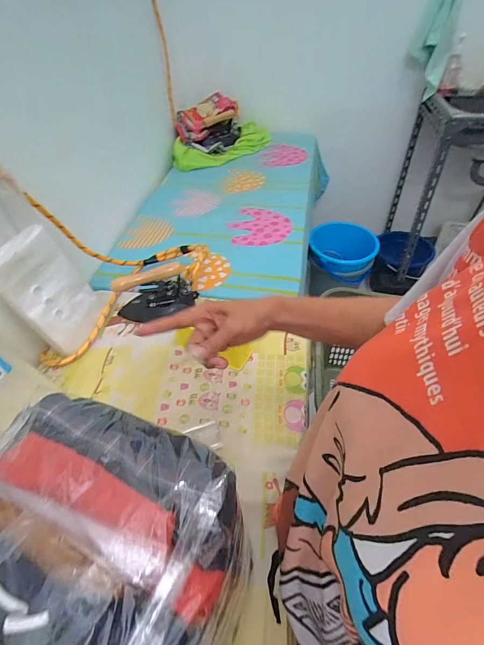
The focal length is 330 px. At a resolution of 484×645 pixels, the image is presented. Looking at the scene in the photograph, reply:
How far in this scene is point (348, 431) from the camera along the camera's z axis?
270 millimetres

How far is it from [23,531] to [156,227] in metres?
0.981

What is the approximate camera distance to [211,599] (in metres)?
0.224

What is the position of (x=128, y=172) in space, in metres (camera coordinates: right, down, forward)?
(-0.519, -0.686, 1.503)

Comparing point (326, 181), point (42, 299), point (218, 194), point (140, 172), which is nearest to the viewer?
point (42, 299)

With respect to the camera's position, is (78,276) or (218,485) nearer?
(218,485)

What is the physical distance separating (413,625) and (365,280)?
5.464ft

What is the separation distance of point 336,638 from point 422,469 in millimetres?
216

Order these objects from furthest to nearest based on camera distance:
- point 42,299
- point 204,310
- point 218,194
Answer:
point 218,194 > point 42,299 > point 204,310

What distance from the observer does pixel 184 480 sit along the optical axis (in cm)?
25.2

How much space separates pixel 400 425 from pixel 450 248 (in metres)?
0.190

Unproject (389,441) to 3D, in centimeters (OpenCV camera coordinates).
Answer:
(10.2, 8.2, 22.9)

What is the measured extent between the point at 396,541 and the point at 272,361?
53.4 centimetres

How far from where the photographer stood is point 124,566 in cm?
21.9

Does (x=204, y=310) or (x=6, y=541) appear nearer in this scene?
(x=6, y=541)

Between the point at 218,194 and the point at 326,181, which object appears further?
the point at 326,181

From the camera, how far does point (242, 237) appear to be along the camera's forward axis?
1051 millimetres

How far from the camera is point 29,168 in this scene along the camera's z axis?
52.32 inches

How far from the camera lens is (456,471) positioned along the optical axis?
17.4 cm

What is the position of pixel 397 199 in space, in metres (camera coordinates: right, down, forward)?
(0.869, -0.689, 1.845)

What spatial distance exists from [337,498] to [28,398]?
1.877 ft

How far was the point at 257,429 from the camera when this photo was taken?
0.620 meters

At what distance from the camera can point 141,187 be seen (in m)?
1.641
